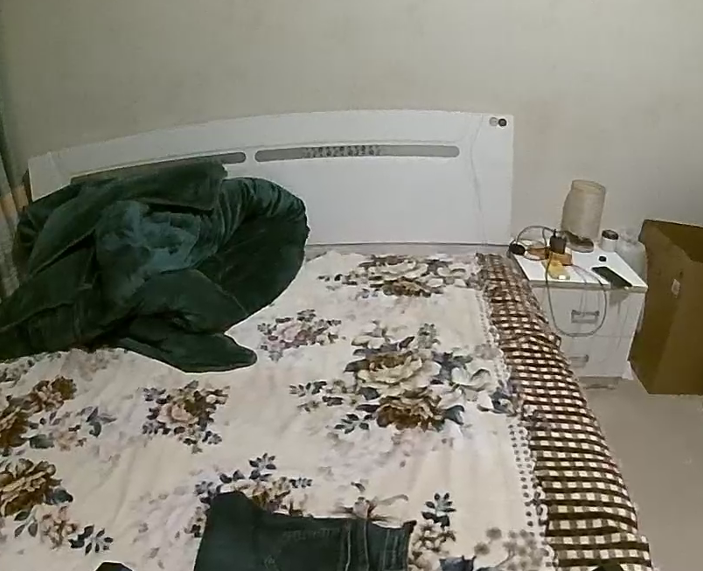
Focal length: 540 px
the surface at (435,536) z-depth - 0.73 m.
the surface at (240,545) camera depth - 0.72 m.
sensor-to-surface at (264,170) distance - 1.78 m.
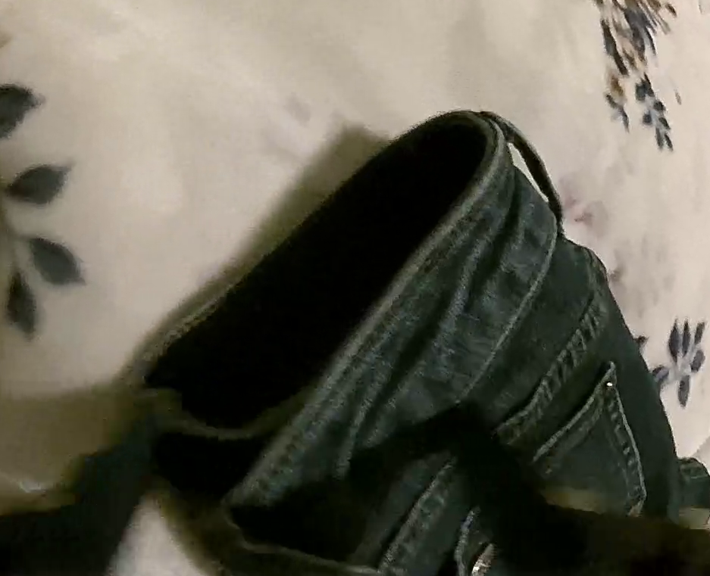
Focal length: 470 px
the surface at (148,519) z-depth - 0.13 m.
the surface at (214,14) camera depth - 0.14 m.
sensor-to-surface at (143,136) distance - 0.13 m.
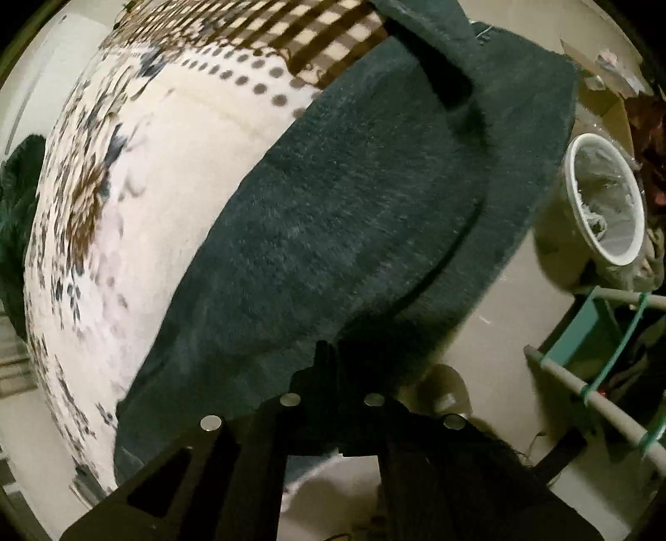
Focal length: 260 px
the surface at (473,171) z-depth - 0.14 m.
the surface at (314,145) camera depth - 0.16 m.
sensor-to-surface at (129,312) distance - 0.23 m.
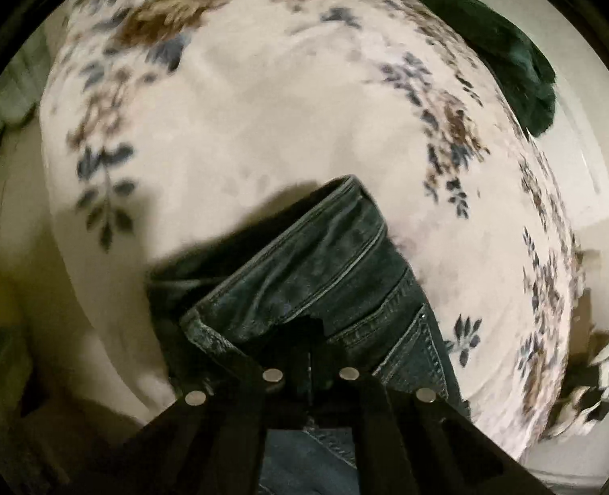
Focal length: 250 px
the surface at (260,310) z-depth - 0.12 m.
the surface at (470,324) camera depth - 0.21 m.
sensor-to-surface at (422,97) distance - 0.23 m.
